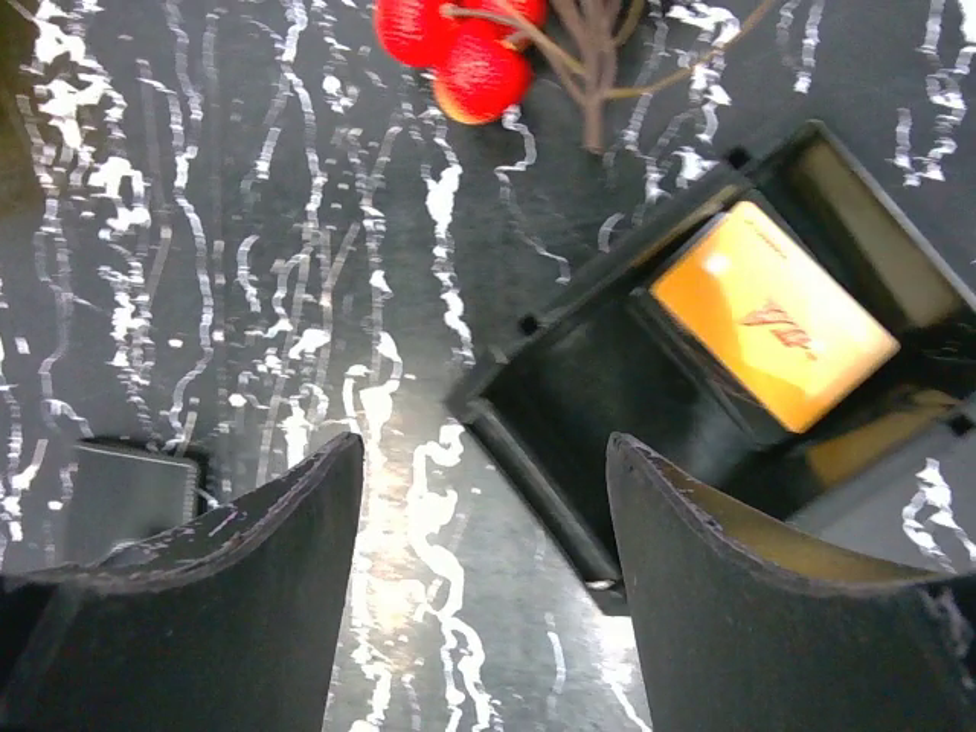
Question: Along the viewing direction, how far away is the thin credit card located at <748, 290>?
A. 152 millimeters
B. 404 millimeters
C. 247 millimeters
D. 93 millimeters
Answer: C.

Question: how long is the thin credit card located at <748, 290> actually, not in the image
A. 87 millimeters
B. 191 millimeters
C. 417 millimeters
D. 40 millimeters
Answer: A.

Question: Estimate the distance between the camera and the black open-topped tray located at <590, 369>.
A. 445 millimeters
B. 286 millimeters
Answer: B.

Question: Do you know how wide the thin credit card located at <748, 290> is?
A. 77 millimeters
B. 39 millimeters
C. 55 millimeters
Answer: C.

